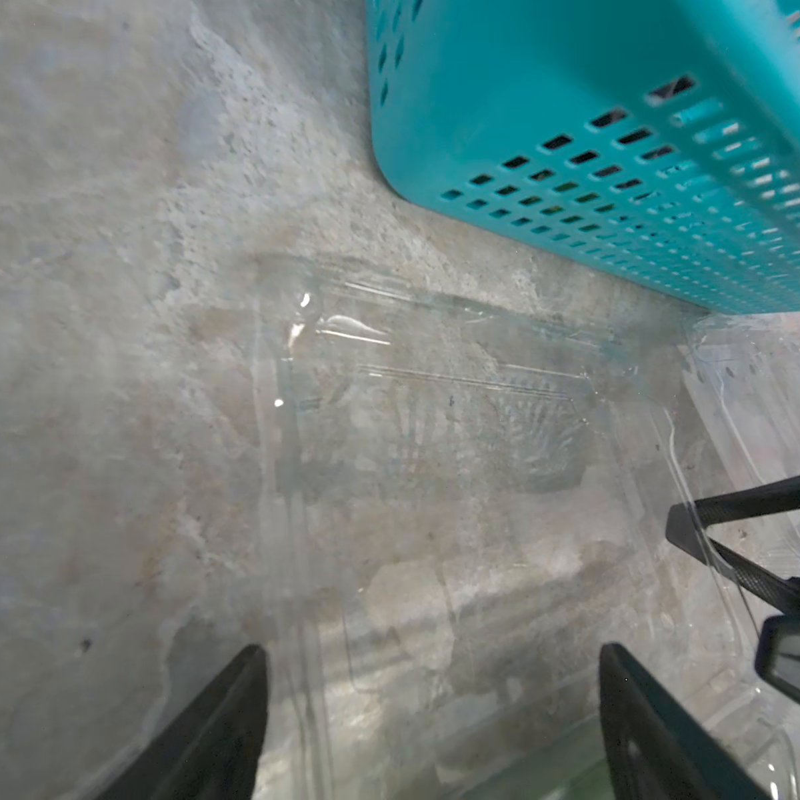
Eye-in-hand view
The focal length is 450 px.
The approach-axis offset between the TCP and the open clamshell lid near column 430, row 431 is 0.068 m.
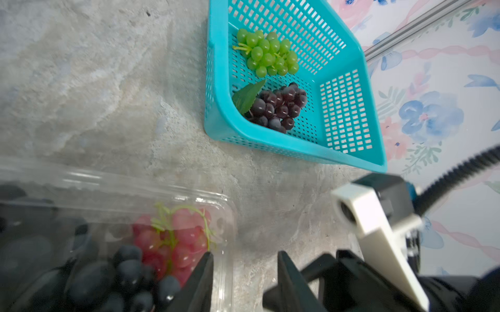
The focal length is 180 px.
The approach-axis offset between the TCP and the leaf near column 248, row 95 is 0.159 m.
